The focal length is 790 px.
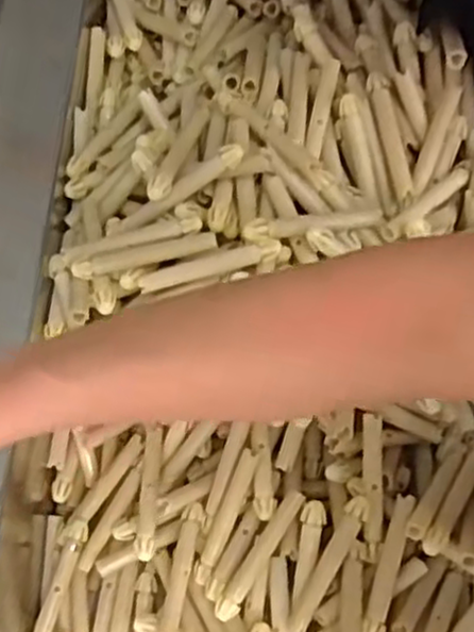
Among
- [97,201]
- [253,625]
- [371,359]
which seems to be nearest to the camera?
[371,359]

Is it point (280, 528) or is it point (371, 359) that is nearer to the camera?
point (371, 359)

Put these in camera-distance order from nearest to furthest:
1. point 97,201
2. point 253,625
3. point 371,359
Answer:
1. point 371,359
2. point 253,625
3. point 97,201

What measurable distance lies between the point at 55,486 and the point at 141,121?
322mm

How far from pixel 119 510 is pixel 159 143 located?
1.013 feet

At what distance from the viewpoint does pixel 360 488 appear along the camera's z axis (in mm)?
613

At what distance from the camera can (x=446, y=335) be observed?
1.154ft

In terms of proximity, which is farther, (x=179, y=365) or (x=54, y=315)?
(x=54, y=315)

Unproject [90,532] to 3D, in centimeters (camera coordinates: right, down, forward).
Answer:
(-12.0, 17.9, 62.5)

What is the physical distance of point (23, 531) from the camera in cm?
63.1

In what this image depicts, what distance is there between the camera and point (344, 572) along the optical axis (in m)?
0.573

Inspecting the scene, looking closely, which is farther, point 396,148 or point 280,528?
point 396,148

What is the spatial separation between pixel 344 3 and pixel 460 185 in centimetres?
20.0

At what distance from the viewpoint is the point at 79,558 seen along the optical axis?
61.7cm

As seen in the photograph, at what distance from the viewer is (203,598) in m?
0.590

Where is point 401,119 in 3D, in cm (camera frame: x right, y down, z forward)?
(13.1, -15.8, 68.8)

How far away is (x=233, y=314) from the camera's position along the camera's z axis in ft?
1.207

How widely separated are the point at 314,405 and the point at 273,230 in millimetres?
242

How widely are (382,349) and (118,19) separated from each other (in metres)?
0.544

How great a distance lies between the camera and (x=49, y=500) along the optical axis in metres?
0.645

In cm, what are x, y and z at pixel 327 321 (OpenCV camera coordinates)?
(4.0, 0.4, 36.3)

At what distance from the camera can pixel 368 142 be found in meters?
0.667

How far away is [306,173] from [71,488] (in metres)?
0.318
